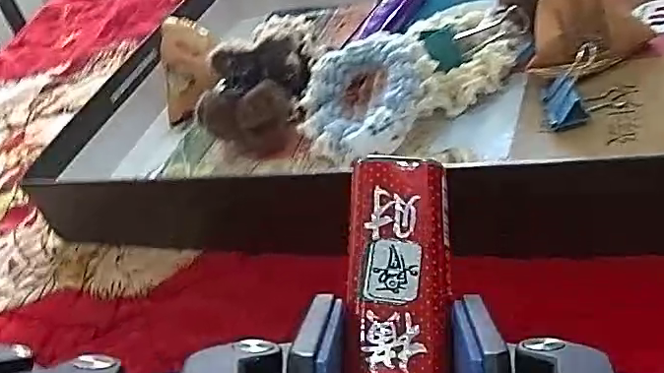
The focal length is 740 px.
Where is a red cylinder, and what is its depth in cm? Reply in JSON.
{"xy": [400, 265], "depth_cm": 14.3}
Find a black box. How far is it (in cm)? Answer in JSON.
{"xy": [569, 209], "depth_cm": 22.3}
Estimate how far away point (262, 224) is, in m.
0.277
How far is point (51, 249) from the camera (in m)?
0.338
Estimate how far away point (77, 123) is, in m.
0.364
